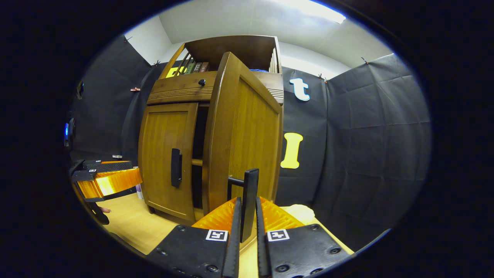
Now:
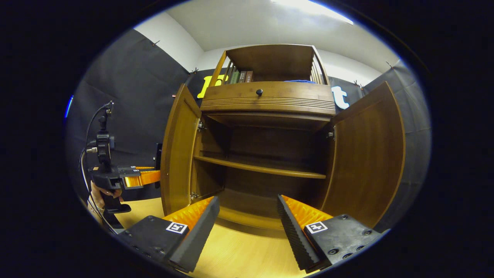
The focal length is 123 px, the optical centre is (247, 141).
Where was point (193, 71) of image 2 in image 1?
[155, 64]
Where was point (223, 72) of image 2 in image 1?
[178, 64]
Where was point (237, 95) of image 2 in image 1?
[181, 86]
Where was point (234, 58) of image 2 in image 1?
[192, 50]
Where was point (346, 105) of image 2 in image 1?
[306, 96]
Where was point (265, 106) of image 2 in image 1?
[206, 97]
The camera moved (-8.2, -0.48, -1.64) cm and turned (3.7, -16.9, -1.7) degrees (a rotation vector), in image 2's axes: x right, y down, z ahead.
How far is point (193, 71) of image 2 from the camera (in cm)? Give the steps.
Match in image 1: (155, 64)
Lens distortion: too large to triangulate
Depth: about 118.5 cm
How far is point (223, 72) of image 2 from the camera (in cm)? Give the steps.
Match in image 1: (178, 64)
Lens distortion: too large to triangulate
Depth: about 108.2 cm
